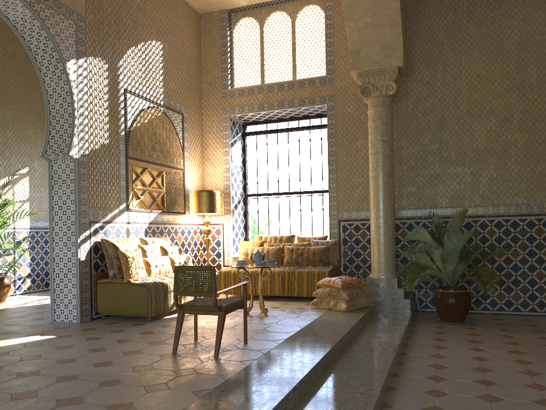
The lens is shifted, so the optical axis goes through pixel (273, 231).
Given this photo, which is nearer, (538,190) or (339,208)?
(538,190)

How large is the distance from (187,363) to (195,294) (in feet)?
3.05

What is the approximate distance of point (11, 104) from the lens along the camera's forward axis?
13.5m

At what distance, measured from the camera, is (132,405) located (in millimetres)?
4534

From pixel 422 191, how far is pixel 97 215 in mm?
7494

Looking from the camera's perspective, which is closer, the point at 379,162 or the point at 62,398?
the point at 62,398

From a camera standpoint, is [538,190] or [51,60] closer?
[51,60]

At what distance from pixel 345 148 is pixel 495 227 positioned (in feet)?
13.4

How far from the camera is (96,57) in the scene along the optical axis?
31.1ft

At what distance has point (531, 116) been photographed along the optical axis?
10711 millimetres

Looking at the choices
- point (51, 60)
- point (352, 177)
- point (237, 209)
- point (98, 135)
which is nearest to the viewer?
point (51, 60)

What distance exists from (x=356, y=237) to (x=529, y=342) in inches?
190

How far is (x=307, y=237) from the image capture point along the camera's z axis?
488 inches

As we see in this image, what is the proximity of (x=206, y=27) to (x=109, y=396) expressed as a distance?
37.9 ft

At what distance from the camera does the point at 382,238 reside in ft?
35.9

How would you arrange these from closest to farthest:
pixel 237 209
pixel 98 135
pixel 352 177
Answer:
pixel 98 135 → pixel 352 177 → pixel 237 209

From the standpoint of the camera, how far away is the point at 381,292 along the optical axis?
1076 cm

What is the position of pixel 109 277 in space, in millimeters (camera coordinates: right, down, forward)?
(-3333, 933, 9598)

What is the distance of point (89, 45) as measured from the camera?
30.6 feet

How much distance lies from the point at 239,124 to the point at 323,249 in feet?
15.8

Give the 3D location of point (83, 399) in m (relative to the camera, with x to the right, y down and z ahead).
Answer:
(-1.89, 1.68, 4.73)

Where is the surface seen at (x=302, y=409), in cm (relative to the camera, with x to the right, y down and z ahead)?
(30, 182, 483)

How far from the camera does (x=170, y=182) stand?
12.3 meters
